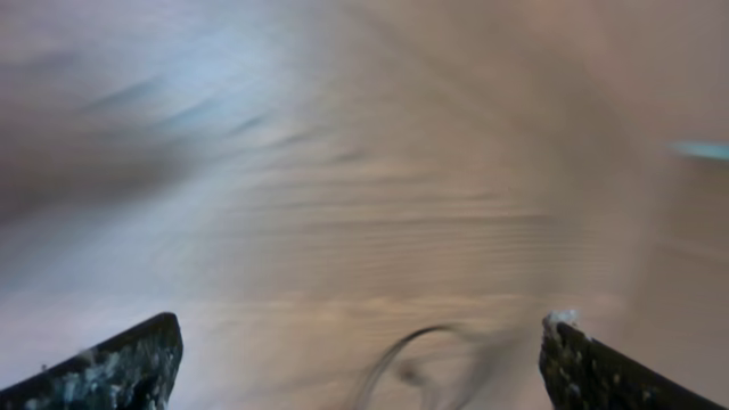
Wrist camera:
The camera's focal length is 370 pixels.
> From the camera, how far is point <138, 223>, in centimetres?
Roughly 19.6 cm
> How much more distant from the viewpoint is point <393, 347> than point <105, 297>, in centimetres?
Roughly 17.7 cm
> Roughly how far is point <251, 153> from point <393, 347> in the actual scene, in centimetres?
Roughly 25.1 cm
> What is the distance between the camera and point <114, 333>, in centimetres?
Roughly 20.5 cm
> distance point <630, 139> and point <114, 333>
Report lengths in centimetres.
Roughly 73.7 cm
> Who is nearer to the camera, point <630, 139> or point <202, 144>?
Point <202, 144>
